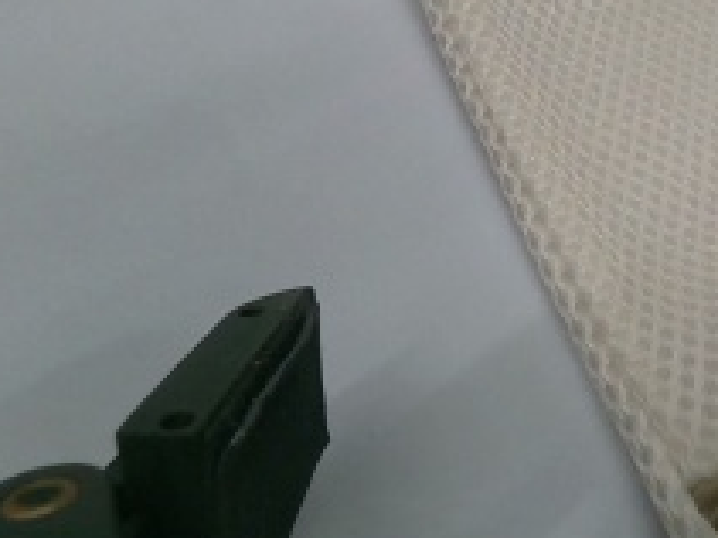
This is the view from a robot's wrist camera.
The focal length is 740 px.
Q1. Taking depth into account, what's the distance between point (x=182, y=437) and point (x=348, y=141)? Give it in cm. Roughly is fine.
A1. About 10 cm, straight-line.

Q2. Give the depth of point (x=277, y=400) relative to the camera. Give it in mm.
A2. About 84 mm from the camera.

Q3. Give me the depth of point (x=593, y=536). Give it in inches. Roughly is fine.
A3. 5 in.

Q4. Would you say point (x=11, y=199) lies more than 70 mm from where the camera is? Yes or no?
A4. yes

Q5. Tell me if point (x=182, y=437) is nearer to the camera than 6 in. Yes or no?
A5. yes

